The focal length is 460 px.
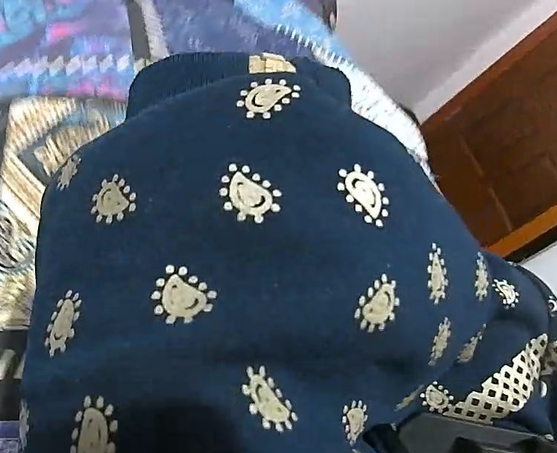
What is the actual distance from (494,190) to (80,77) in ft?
6.647

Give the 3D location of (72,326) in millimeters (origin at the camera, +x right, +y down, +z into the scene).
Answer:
(-36, 17, 73)

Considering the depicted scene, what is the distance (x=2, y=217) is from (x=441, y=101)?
236.3cm

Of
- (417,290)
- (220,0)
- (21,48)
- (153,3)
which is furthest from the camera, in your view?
(220,0)

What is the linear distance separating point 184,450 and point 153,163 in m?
0.052

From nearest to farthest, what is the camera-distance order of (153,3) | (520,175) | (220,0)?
(153,3) < (220,0) < (520,175)

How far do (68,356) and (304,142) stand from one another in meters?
0.056

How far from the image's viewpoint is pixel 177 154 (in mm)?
84

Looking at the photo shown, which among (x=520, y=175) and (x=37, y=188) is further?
(x=520, y=175)

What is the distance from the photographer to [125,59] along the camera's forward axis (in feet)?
0.897

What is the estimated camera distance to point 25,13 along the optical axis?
296 millimetres

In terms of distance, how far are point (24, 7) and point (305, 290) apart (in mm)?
372

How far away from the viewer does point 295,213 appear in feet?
0.254

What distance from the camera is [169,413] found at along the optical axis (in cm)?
6.2

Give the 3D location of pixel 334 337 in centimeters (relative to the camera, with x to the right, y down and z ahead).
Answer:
(1.0, 1.8, 7.5)

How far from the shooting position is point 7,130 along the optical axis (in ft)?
0.662

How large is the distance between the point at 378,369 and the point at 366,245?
0.080 ft

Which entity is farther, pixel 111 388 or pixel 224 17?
pixel 224 17

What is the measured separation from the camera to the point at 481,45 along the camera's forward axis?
6.586 ft

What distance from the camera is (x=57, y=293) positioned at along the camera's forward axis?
0.078 meters

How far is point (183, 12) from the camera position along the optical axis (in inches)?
14.76

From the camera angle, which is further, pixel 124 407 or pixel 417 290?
pixel 417 290

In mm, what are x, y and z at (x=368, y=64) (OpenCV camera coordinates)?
(412, -738, 1957)
